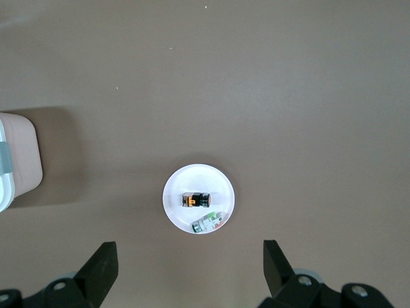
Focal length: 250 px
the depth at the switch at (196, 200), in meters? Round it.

0.62 meters or so.

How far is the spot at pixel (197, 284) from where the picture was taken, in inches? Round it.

About 27 inches.

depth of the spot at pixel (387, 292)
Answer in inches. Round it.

Estimated at 26 inches.

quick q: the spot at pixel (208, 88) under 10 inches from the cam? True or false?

false

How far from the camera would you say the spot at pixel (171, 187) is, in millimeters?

The depth is 645 millimeters.

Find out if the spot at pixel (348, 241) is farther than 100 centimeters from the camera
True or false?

false

